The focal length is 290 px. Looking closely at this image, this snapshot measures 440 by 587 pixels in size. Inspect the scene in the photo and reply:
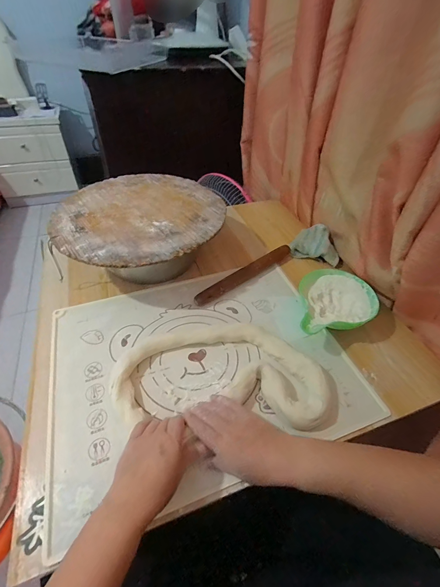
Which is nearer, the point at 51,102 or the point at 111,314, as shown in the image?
the point at 111,314

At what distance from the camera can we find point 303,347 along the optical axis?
0.531m

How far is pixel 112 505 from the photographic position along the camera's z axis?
0.284 metres

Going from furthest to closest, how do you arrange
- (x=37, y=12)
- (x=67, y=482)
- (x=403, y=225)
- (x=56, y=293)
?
(x=37, y=12) → (x=56, y=293) → (x=403, y=225) → (x=67, y=482)

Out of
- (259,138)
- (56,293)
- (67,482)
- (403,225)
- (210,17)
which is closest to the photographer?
(67,482)

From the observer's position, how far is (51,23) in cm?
155.3

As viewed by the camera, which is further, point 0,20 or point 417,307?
point 0,20

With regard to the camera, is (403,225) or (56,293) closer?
(403,225)

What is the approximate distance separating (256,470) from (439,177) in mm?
474

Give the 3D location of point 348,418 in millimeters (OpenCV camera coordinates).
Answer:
(201, 196, 448)

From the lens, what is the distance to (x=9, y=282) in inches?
53.01

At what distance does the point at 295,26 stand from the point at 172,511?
94.2 centimetres

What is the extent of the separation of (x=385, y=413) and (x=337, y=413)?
2.96 inches

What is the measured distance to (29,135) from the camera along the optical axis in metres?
1.586

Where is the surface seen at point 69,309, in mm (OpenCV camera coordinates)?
(-305, 31, 578)

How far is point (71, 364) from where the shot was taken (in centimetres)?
49.8

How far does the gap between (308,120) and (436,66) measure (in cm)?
32.1

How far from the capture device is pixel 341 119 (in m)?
0.591

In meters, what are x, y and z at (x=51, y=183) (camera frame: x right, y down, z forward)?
(-1.063, -0.694, 1.800)

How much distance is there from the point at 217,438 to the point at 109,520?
14.5cm

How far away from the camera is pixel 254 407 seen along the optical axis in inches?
17.94

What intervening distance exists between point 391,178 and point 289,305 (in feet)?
0.958

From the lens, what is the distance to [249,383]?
455 mm
